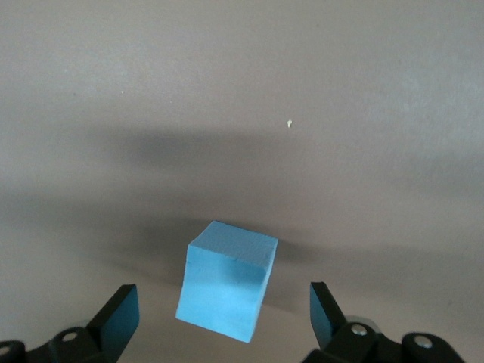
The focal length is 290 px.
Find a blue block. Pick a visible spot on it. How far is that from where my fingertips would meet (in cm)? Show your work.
Where the fingertips would meet: at (224, 289), depth ≈ 16.4 cm
Blue block: at (229, 259), depth ≈ 19.7 cm
Ahead = object depth - fingertip depth = 19.7 - 16.4 = 3.3 cm
Right of the fingertips ≈ 0.1 cm
Down from the fingertips ≈ -0.8 cm
Total distance = √(ahead² + right² + down²) = √(3.3² + 0.1² + (-0.8)²) = 3.4 cm
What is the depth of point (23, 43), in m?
0.27
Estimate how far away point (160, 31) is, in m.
0.24
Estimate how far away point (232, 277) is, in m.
0.20
